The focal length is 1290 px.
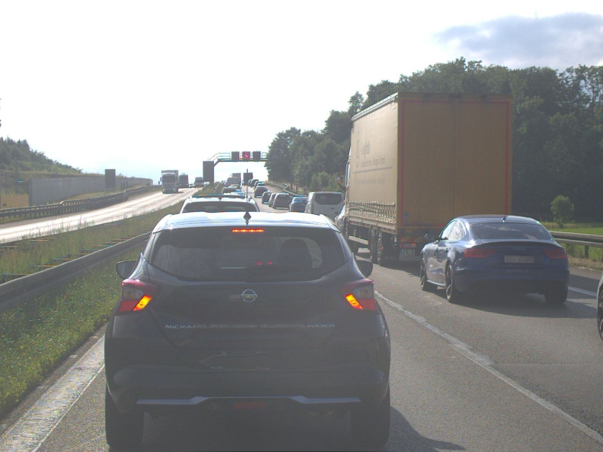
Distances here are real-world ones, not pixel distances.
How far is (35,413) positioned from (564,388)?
14.4ft

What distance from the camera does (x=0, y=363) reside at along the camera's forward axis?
10.7 meters

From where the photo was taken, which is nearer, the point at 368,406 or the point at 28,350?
the point at 368,406

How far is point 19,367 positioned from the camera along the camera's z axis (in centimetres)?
1081

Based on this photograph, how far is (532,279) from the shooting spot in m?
19.3

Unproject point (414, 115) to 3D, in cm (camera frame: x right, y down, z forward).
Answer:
(249, -241, 2840)

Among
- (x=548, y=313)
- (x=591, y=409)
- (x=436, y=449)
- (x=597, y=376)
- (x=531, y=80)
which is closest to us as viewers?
(x=436, y=449)

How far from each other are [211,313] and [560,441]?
101 inches

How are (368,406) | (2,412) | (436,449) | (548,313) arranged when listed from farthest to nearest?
(548,313) → (2,412) → (436,449) → (368,406)

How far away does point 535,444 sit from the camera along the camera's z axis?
8.22 m

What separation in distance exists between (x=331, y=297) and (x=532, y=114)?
21.5m

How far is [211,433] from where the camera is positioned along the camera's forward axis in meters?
8.34

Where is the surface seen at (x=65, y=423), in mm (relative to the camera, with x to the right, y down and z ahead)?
(-1635, 1364, 8941)

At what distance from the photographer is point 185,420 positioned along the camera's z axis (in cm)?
796

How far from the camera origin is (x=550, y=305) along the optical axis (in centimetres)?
1997

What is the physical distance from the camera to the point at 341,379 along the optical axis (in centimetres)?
763

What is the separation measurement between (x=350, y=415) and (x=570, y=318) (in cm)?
1080

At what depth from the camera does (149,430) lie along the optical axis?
26.1ft

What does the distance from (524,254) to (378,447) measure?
1207 centimetres

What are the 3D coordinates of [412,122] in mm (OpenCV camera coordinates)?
(2404, -2221, 28057)

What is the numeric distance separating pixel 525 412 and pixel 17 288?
5590mm

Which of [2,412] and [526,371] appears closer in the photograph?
[2,412]

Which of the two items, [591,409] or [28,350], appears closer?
[591,409]
